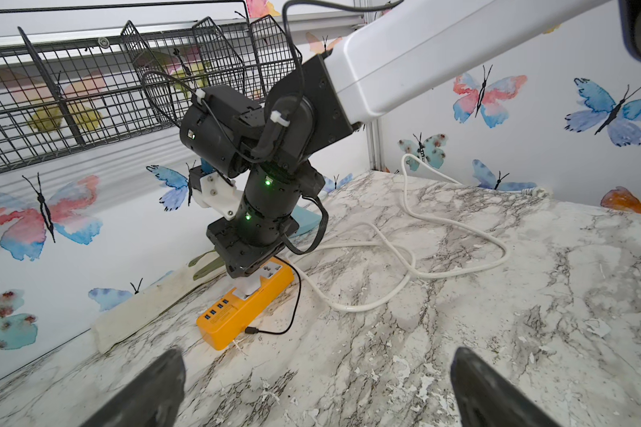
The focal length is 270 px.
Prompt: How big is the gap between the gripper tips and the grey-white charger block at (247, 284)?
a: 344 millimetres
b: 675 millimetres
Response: a

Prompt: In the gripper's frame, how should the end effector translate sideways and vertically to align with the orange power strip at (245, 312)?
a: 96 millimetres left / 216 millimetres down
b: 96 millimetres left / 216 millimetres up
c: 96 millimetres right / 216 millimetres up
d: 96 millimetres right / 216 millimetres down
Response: a

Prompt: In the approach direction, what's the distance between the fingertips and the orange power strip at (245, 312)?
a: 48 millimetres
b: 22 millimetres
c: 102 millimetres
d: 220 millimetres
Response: d

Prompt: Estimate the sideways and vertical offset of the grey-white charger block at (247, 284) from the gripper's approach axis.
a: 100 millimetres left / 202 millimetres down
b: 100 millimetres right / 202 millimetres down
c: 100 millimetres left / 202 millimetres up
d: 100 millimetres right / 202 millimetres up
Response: a

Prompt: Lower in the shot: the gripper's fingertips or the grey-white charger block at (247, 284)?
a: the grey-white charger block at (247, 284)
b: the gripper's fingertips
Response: b

